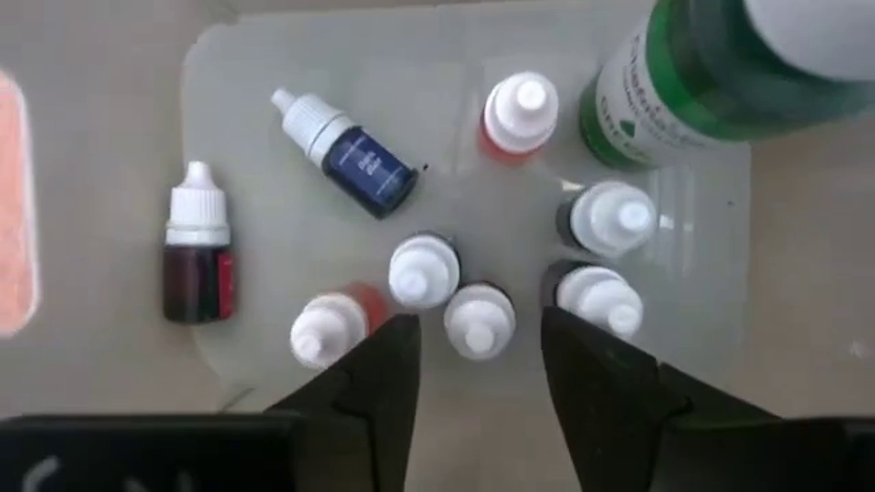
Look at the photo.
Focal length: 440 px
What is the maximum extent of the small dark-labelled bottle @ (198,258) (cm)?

4.9 centimeters end to end.

